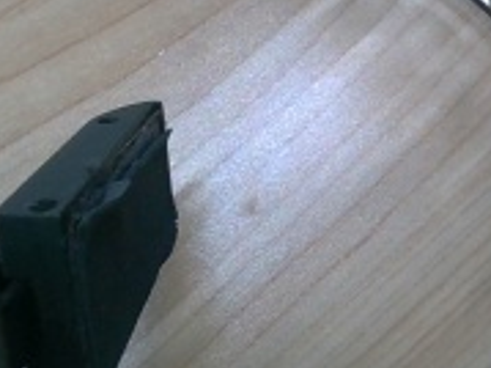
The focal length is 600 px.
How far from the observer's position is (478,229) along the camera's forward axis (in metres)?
0.117

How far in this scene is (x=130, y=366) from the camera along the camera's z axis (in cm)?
11.3

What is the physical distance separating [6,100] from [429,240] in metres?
0.090

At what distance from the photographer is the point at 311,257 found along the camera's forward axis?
117mm

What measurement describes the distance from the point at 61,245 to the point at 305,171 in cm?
6.2

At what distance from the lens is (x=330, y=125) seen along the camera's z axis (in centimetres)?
12.4

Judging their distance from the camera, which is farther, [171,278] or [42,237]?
[171,278]

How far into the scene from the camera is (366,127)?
0.406ft

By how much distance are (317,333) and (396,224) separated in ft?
0.087

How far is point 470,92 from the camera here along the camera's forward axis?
0.411 feet

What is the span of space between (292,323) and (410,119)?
49 millimetres

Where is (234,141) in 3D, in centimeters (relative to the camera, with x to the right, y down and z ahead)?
(-0.2, -0.9, 12.4)

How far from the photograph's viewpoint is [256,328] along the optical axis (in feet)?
0.374

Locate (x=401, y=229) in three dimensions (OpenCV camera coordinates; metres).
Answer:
(0.032, 0.009, 0.118)

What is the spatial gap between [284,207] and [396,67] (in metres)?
0.040

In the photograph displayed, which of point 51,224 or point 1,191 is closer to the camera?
point 51,224

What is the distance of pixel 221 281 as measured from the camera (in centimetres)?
11.6

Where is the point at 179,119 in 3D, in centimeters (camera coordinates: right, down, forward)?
(-1.3, -1.3, 12.6)

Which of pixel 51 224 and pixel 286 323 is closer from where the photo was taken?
pixel 51 224

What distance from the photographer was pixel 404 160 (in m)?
0.122
